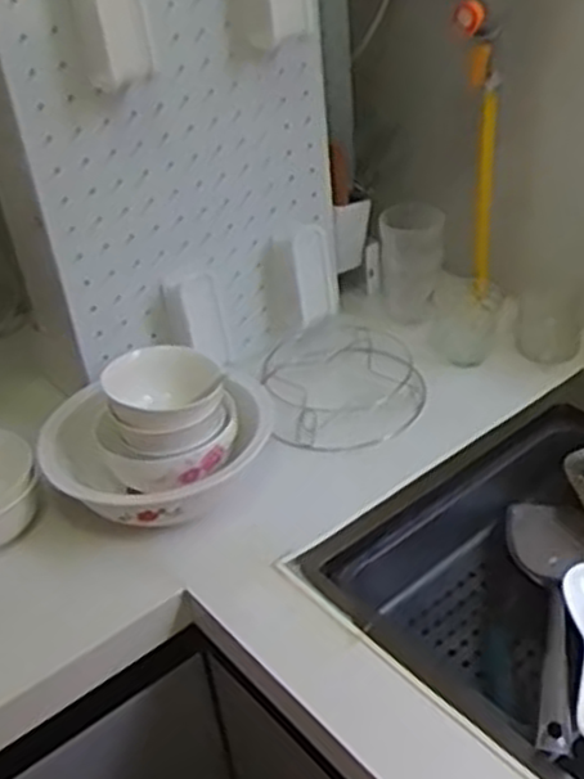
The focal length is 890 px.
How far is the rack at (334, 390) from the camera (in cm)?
101.9
